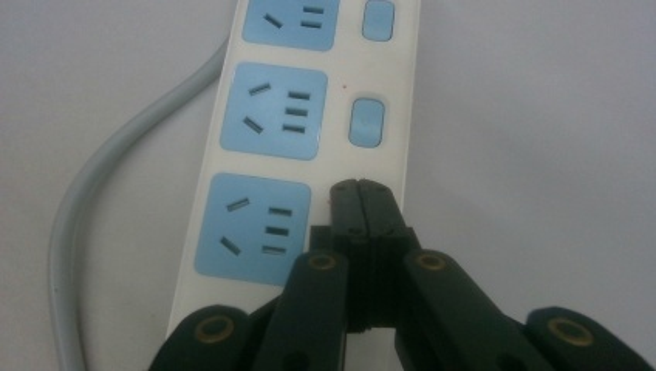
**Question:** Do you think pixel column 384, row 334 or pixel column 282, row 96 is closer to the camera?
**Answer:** Pixel column 384, row 334

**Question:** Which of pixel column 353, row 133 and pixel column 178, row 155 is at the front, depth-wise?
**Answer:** Pixel column 353, row 133

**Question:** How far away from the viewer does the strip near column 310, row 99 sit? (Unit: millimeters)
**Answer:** 119 millimetres

